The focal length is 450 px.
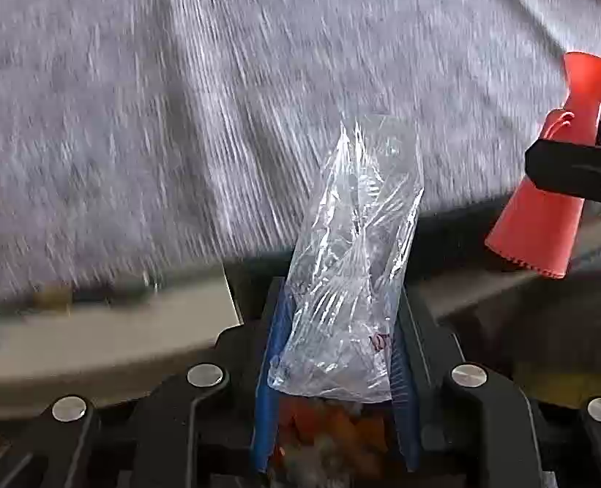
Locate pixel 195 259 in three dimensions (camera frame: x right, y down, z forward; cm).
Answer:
(-4.6, 0.7, 19.4)

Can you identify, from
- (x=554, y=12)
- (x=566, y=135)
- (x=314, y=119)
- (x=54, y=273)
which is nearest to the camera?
(x=566, y=135)

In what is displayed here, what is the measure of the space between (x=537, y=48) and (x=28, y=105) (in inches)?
14.80

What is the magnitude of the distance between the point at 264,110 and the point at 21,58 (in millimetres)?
177

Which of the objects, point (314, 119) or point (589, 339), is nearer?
point (314, 119)

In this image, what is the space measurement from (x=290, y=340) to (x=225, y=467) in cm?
3.7

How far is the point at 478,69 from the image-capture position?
0.281 metres

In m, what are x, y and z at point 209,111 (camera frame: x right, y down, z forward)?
(-0.050, -0.070, 0.232)

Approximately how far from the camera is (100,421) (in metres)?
0.073

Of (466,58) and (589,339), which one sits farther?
(589,339)

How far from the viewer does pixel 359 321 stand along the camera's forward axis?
101 mm

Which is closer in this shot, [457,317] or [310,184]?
[310,184]

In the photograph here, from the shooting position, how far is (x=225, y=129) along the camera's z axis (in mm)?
229

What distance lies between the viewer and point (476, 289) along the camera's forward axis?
55.6cm

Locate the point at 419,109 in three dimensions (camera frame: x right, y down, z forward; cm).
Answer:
(7.1, -8.0, 25.4)

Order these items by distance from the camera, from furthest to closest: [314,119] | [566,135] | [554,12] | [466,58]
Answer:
[554,12] → [466,58] → [314,119] → [566,135]

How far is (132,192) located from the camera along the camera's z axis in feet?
0.678

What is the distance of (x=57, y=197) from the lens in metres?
0.200

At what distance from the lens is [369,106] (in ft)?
0.820

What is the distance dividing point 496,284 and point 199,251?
47.6cm

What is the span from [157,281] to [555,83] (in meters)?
0.305

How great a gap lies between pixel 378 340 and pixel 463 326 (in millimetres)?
521

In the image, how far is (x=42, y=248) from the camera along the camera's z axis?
0.614 feet
